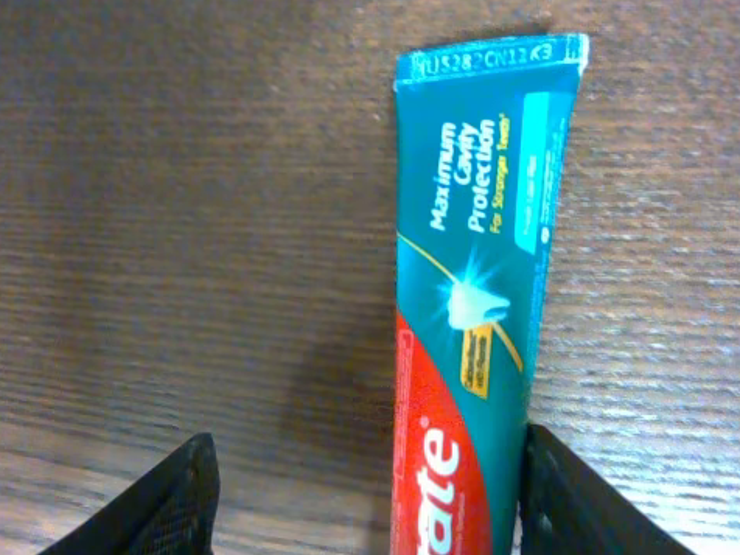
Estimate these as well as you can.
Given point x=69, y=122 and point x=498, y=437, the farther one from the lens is point x=69, y=122.
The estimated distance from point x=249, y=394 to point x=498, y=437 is 53 mm.
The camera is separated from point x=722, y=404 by 95 mm.
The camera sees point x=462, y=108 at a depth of 89 mm.
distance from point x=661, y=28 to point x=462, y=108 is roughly 42 mm
